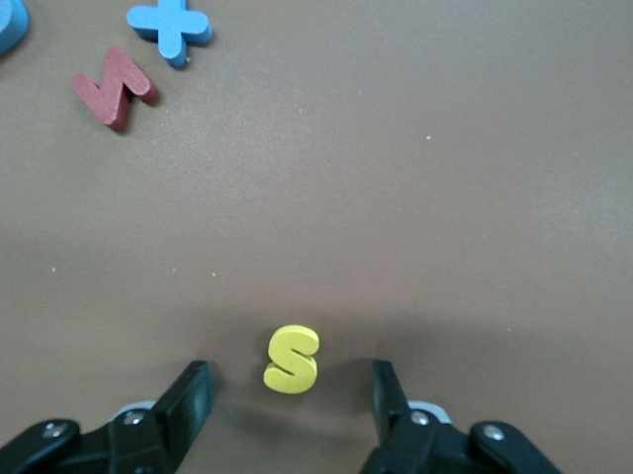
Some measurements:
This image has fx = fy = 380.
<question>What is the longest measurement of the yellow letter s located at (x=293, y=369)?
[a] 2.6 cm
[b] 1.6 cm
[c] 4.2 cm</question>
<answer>a</answer>
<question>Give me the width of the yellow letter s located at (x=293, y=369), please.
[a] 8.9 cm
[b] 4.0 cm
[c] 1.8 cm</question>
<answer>c</answer>
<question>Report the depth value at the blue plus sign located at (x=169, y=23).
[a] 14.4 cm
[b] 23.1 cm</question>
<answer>a</answer>
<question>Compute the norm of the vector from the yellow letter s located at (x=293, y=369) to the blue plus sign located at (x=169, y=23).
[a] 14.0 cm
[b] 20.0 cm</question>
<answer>a</answer>
